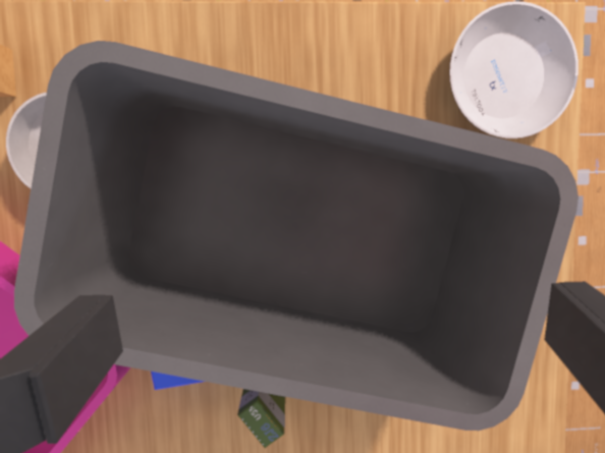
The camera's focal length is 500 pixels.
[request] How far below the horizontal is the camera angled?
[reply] Approx. 84 degrees.
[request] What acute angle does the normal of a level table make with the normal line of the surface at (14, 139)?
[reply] Approx. 88 degrees.
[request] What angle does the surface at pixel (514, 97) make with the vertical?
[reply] Approx. 90 degrees.
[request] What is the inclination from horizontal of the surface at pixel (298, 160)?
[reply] Approx. 0 degrees.
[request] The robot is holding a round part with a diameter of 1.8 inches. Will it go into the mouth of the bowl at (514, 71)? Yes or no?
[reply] Yes.
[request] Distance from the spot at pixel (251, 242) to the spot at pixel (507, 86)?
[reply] Approx. 8.4 inches.
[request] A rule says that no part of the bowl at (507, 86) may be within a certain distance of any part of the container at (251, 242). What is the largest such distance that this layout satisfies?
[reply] Approx. 1.0 inches.
